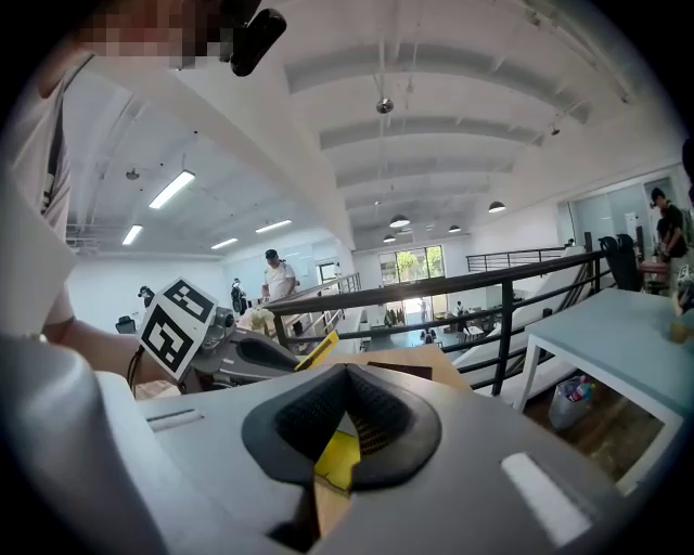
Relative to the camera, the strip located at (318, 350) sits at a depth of 20 centimetres.
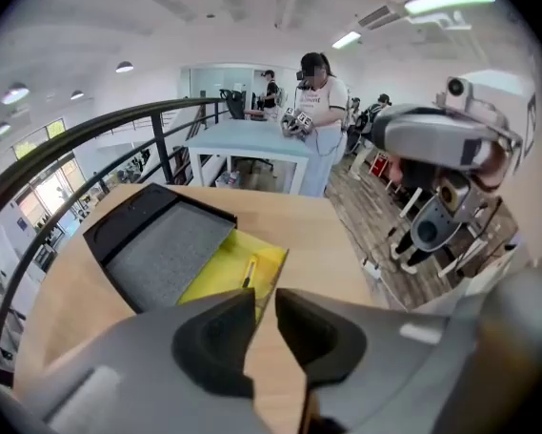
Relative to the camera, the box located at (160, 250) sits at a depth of 19 centimetres.
